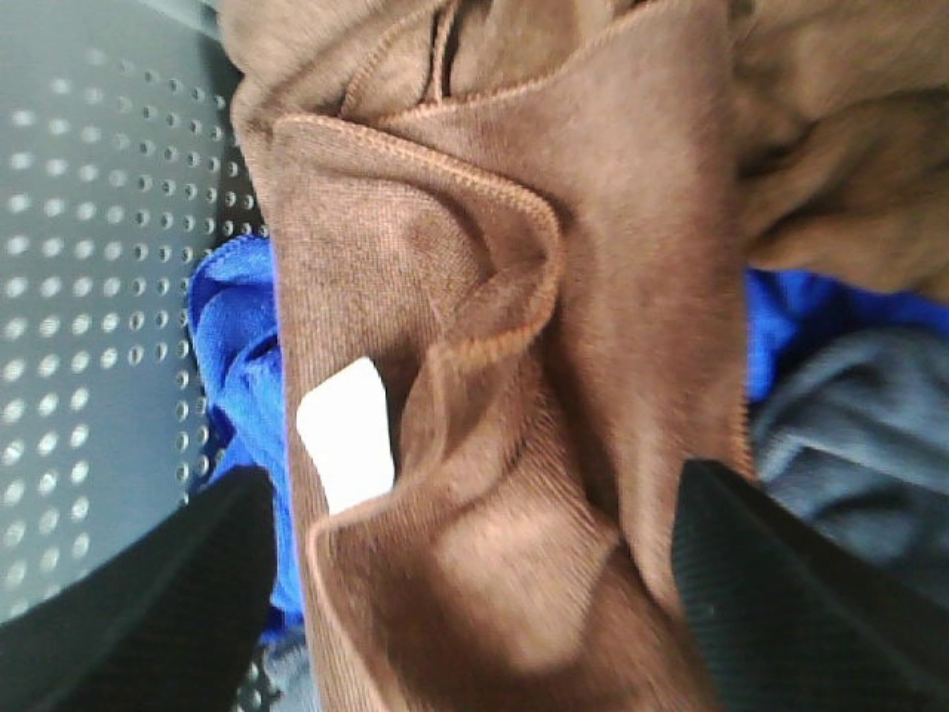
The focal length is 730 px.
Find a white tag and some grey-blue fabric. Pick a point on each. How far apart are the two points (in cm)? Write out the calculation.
White tag: at (344, 433), depth ≈ 18.3 cm
Grey-blue fabric: at (860, 417), depth ≈ 19.2 cm
Difference in the image plane ≈ 13.3 cm
Depth difference = 19.2 − 18.3 = 0.9 cm
Distance = √(difference in the image plane² + depth difference²) = √(13.3² + 0.9²) = 13.3 cm
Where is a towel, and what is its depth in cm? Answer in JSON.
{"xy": [490, 297], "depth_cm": 18.8}
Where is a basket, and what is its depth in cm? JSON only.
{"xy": [104, 223], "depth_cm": 20.5}
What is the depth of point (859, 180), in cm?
17.9
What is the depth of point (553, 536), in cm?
17.6
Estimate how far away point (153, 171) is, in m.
0.22
